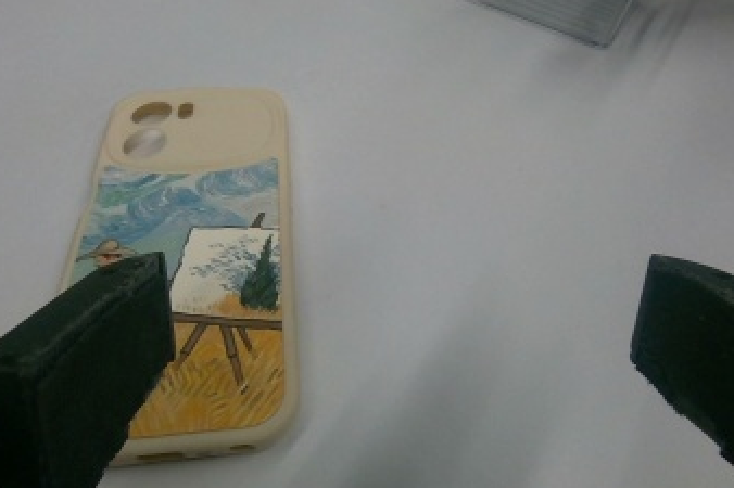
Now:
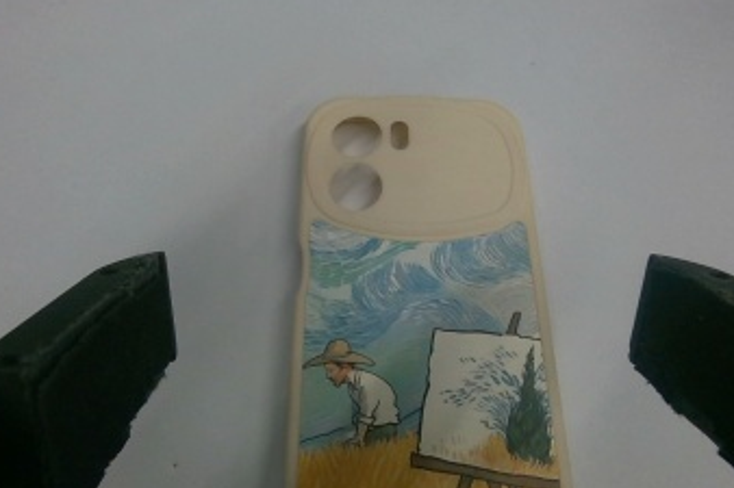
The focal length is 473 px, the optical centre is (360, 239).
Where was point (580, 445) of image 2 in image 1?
[315, 308]
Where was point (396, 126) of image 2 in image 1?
[184, 106]
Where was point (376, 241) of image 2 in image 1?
[154, 175]
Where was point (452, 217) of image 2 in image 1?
[220, 158]
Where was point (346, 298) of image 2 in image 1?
[122, 212]
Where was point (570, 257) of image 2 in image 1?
[320, 184]
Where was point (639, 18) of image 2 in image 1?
[389, 40]
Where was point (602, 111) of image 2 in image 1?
[355, 94]
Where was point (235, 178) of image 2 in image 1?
[50, 150]
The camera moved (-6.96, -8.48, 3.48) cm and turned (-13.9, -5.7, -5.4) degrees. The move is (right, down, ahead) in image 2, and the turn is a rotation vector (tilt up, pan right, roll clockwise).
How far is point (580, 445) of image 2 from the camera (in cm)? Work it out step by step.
Same point in image 1: (315, 308)
Lens distortion: small
Without the rotation = (315, 308) rotated by (13.9, 5.7, 5.4) degrees = (362, 190)
Parallax in y = 190 - 445 = -255 px
Pixels from centre = 190 - 239 = -49 px
Depth = (focal length × move down - pixels from centre × move ahead) / parallax = (473 × (-8.48) - (-49) × 3.48) / (-255) = (-4011.04 - (-170.52)) / (-255) = -3840.52 / (-255) = 15.1 cm
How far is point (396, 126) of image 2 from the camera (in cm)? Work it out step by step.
Same point in image 1: (184, 106)
Lens distortion: small
Without the rotation = (184, 106) rotated by (13.9, 5.7, 5.4) degrees = (240, -39)
Parallax in y = -39 - 126 = -165 px
Pixels from centre = -39 - 239 = -278 px
Depth = (focal length × move down - pixels from centre × move ahead) / parallax = (473 × (-8.48) - (-278) × 3.48) / (-165) = (-4011.04 - (-967.44)) / (-165) = -3043.6 / (-165) = 18.4 cm
